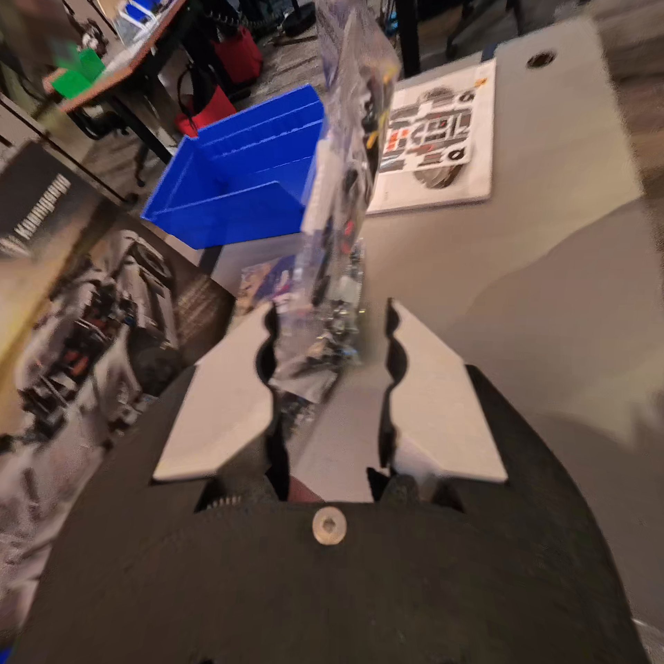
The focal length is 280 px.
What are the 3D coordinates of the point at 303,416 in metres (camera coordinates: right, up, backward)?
(-0.032, -0.095, -0.310)

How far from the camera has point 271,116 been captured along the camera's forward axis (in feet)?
1.580

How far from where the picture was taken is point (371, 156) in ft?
0.467

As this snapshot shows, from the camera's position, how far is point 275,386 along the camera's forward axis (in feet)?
0.972

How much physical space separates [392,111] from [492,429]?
1.895 feet

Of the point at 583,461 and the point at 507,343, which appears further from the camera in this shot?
the point at 507,343

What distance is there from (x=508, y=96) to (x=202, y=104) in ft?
9.072

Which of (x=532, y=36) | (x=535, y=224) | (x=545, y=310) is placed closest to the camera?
(x=545, y=310)

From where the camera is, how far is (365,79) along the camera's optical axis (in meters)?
0.124

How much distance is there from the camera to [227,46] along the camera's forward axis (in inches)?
98.33

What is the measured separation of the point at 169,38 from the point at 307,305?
271.2 cm

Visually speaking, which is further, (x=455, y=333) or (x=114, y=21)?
(x=114, y=21)

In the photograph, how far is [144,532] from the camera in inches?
2.04

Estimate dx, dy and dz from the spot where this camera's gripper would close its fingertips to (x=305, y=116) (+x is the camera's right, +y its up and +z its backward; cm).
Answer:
(-4.5, 34.7, -31.6)

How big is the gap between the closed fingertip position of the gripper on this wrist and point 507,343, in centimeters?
21.1

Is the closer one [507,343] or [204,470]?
[204,470]

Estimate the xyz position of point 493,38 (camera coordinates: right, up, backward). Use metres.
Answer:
(0.912, 1.653, -1.571)

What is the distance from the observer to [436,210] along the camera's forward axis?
14.53 inches

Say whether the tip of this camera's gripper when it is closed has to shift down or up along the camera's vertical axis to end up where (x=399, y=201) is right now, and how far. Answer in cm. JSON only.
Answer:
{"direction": "up", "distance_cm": 16.7}

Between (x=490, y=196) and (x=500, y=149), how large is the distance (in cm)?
8.1

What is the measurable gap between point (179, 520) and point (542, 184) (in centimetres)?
44.1

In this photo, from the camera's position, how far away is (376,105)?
5.22 inches

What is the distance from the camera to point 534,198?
32.3 centimetres

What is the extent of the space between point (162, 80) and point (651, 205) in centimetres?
314.0

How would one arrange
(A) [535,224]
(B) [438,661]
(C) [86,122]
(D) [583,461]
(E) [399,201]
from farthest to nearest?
(C) [86,122], (E) [399,201], (A) [535,224], (D) [583,461], (B) [438,661]

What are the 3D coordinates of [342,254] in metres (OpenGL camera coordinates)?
(0.006, 0.041, -0.147)

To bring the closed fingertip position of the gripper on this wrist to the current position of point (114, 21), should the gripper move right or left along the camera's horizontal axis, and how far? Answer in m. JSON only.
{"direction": "left", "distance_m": 1.322}
